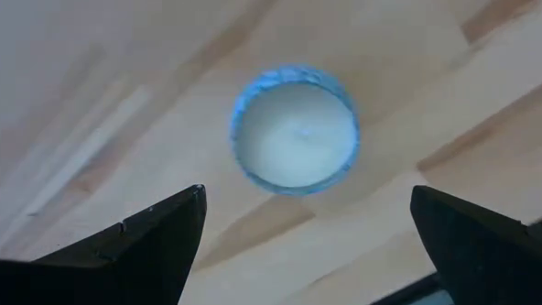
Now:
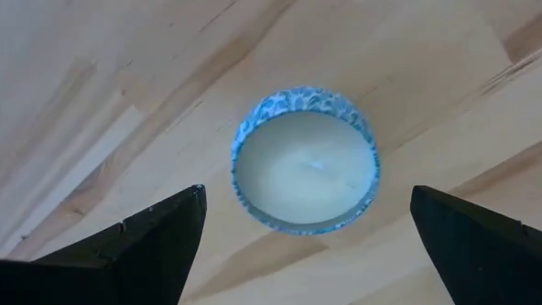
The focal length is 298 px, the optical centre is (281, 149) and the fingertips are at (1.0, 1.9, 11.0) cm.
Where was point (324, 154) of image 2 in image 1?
[311, 122]
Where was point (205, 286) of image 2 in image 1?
[207, 256]
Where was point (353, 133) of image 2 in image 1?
[335, 101]
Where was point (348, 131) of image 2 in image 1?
[331, 100]
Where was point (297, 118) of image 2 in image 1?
[288, 89]
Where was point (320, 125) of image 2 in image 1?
[308, 96]
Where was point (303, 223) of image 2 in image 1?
[296, 187]
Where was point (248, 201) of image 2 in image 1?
[247, 166]
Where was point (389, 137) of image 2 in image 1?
[369, 112]
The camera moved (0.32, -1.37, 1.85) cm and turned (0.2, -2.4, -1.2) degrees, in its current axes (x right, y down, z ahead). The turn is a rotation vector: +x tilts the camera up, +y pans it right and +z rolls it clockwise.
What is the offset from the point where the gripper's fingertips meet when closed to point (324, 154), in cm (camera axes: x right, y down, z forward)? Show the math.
Match in image 1: (311, 122)
Lens distortion: small
With the camera's turn undone = (311, 122) rotated by (-0.2, 2.4, 1.2) degrees = (324, 124)
Parallax in y = 124 - 154 = -30 px
Pixels from centre = 124 - 149 = -25 px
Depth = (focal length · move down - pixels from centre · move ahead) / parallax = (298 · (-1.37) - (-25) · 1.85) / (-30) = (-408.26 - (-46.25)) / (-30) = -362.01 / (-30) = 12.1 cm
Right of the camera = (x - centre x) · depth / focal length = (324 - 281) · 12.1 / 298 = 1.7 cm
Down from the camera = (y - centre y) · depth / focal length = (154 - 149) · 12.1 / 298 = 0.2 cm
From the fingertips = (right, down, depth) - fingertips = (1.7, 0.2, 12.1) - (1.0, 1.9, 11.0) = (0.7, -1.7, 1.1) cm
Between the fingers? no
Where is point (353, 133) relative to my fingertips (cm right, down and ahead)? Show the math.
Match in image 1: (335, 101)
Lens distortion: small
With the camera's turn undone = (335, 101) rotated by (-0.2, 2.4, 1.2) degrees = (349, 103)
Parallax in y = 103 - 133 = -30 px
Pixels from centre = 103 - 149 = -46 px
Depth = (focal length · move down - pixels from centre · move ahead) / parallax = (298 · (-1.37) - (-46) · 1.85) / (-30) = (-408.26 - (-85.1)) / (-30) = -323.16 / (-30) = 10.8 cm
Right of the camera = (x - centre x) · depth / focal length = (353 - 281) · 10.8 / 298 = 2.6 cm
Down from the camera = (y - centre y) · depth / focal length = (133 - 149) · 10.8 / 298 = -0.6 cm
From the fingertips = (right, down, depth) - fingertips = (2.6, -0.6, 10.8) - (1.0, 1.9, 11.0) = (1.6, -2.5, -0.2) cm
Between the fingers? no
